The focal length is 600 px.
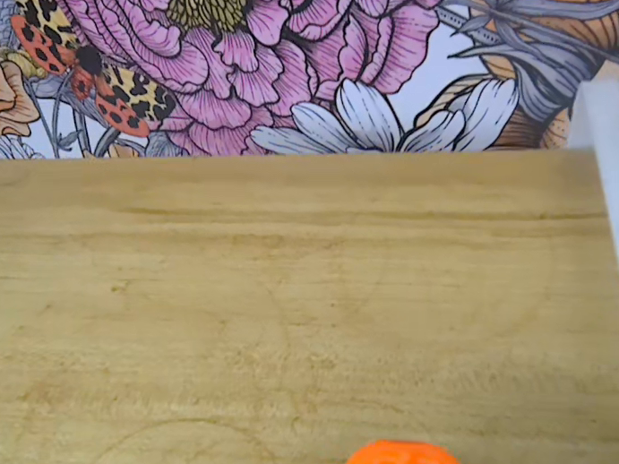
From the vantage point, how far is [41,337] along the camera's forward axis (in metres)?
0.192

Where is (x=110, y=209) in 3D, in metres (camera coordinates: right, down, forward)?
(-0.074, -0.006, 0.229)

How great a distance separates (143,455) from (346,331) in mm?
66

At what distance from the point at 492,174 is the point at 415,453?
12.5 cm

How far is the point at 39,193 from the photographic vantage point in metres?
0.241

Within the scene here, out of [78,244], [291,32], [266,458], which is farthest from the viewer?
[291,32]

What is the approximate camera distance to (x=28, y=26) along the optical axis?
0.557 meters

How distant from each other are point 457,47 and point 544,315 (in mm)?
279

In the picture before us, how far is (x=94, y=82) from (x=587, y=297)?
1.642 ft

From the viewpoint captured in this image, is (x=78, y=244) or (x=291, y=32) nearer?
(x=78, y=244)

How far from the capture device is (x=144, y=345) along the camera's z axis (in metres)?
0.184

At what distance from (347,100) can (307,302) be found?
0.311 meters

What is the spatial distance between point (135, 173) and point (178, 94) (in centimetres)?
31.4

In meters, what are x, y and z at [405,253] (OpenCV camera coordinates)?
(0.031, 0.008, 0.195)

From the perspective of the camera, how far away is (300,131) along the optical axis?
0.512 m

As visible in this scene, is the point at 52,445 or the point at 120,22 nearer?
the point at 52,445

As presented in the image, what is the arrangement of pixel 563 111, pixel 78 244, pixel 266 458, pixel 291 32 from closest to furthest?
1. pixel 266 458
2. pixel 78 244
3. pixel 563 111
4. pixel 291 32

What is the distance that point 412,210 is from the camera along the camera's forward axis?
0.208 meters

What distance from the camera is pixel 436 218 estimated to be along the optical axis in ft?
0.667

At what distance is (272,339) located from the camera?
0.588 ft

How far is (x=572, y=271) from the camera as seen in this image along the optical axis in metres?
0.180

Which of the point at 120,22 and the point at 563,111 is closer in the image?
the point at 563,111

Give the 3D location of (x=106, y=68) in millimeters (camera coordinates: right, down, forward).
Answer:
(-176, -126, 552)
